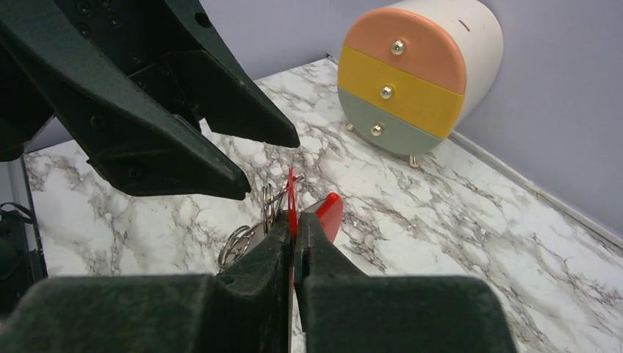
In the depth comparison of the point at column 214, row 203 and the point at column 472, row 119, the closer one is the point at column 214, row 203.
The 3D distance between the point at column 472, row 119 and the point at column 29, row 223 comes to 78.5 centimetres.
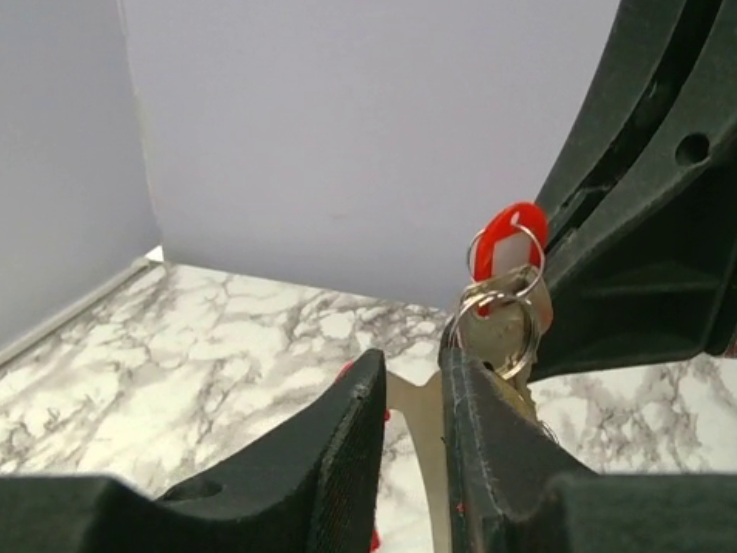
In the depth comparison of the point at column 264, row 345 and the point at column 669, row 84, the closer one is the point at column 669, row 84.
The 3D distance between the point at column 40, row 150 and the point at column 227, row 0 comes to 25.7 centimetres.
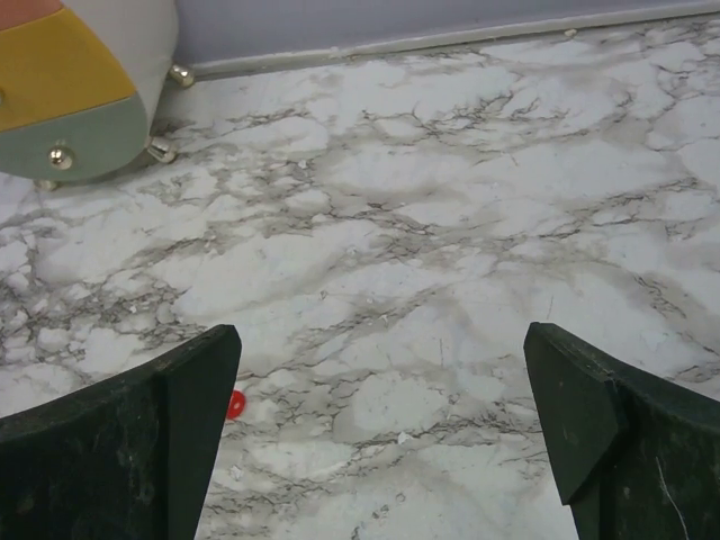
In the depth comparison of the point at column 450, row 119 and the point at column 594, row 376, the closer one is the point at column 594, row 376.
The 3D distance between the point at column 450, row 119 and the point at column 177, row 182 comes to 29.0 centimetres.
